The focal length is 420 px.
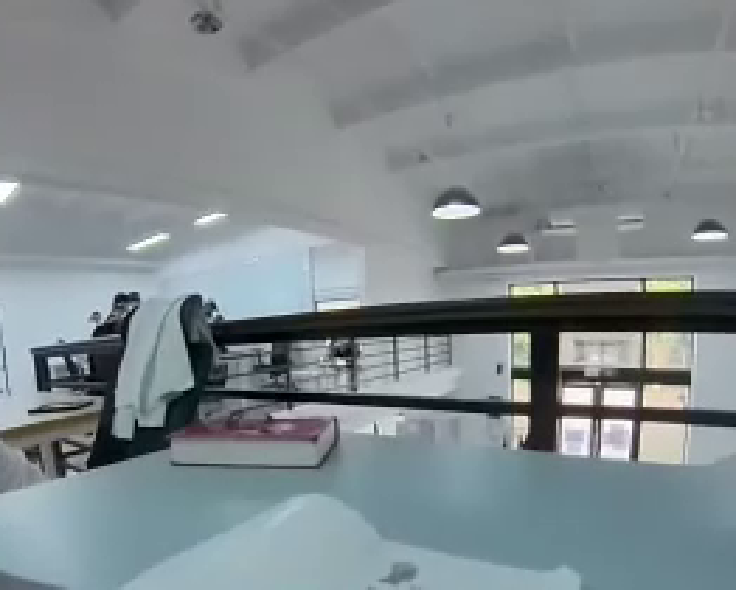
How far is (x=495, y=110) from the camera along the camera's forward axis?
494.7cm

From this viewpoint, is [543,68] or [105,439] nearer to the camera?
[105,439]

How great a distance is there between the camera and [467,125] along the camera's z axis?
5.25 meters

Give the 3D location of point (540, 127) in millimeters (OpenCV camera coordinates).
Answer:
(2102, -2114, 5106)

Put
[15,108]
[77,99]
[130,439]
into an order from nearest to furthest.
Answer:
[130,439] < [15,108] < [77,99]

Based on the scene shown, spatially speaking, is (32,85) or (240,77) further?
(240,77)

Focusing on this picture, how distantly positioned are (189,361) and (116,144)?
2912mm

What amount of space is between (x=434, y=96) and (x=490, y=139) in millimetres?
1120

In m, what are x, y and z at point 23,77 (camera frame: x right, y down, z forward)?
(-2.382, -1.701, 2.474)

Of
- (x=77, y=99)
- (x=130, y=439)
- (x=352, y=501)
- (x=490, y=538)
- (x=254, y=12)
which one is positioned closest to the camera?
(x=490, y=538)

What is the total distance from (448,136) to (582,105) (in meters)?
1.68

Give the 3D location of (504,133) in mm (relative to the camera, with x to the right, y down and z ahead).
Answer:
(1700, -2077, 5311)

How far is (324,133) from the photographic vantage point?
16.685ft

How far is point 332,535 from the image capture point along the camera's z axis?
0.38m

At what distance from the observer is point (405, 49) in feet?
13.68

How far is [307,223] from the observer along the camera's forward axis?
197.87 inches

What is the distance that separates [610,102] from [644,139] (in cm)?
79.3

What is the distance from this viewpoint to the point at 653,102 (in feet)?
14.24

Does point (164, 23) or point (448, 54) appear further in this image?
point (448, 54)

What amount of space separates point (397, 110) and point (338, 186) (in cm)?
112.8

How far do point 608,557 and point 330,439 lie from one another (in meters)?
0.49

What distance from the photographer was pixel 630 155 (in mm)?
5191

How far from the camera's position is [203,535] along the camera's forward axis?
1.302 ft
